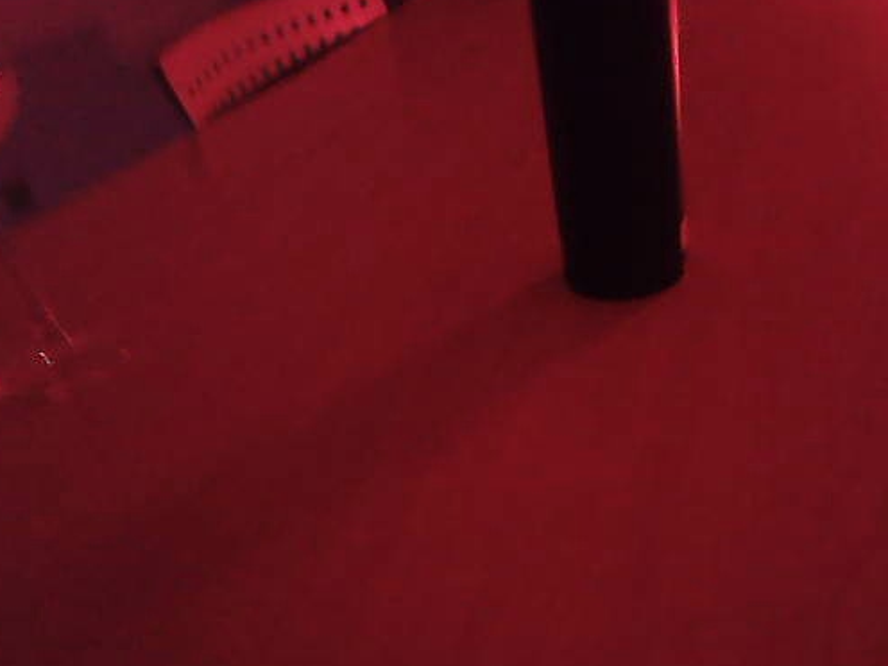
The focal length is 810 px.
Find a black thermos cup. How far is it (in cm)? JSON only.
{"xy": [602, 29], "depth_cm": 33.8}
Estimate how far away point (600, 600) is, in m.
0.253
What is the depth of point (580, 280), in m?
0.408
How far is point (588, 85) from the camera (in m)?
0.351
